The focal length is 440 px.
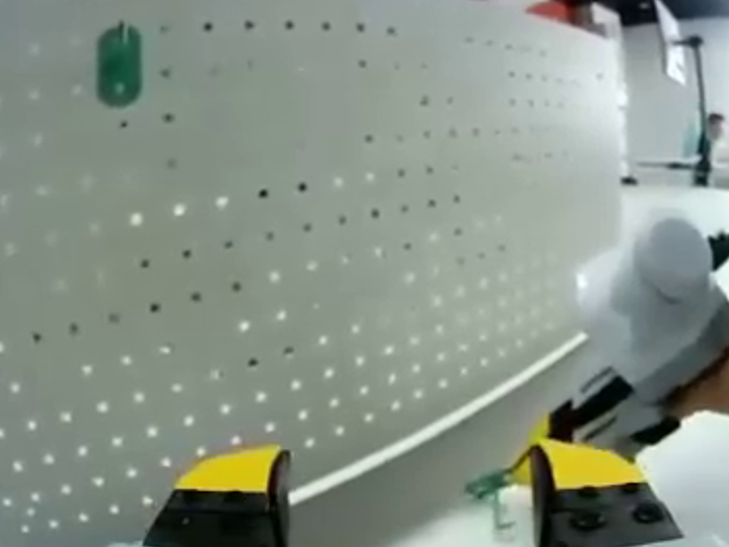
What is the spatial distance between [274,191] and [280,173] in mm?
12

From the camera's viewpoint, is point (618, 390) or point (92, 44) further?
point (618, 390)

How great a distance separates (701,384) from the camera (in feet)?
0.527

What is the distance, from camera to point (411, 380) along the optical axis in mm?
348

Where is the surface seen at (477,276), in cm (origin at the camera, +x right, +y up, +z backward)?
(9.5, -0.3, -36.4)

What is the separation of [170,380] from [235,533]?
196 mm

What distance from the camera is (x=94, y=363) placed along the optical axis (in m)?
0.218

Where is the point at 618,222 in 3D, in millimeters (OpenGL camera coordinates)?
(321, 61, -489)

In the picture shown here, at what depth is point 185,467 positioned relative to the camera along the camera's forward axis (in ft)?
0.849

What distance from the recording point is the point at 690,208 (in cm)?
109.2

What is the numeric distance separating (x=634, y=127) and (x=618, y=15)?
4.492 ft

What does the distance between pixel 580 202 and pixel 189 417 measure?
1.390 feet

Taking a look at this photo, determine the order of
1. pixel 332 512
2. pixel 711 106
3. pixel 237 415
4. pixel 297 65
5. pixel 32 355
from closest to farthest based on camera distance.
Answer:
pixel 32 355, pixel 297 65, pixel 237 415, pixel 332 512, pixel 711 106

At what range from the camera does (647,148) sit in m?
3.900

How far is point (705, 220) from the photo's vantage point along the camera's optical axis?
94.5 centimetres

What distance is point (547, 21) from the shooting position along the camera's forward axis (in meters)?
0.357

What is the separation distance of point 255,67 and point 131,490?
281 millimetres

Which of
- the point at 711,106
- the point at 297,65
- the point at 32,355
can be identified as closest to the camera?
the point at 32,355

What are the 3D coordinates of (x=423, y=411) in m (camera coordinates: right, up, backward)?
(0.049, -0.119, -0.364)

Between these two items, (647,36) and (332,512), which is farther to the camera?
(647,36)

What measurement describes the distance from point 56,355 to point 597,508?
0.853ft

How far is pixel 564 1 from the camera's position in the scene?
363.0 centimetres

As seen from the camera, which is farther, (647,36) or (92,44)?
(647,36)
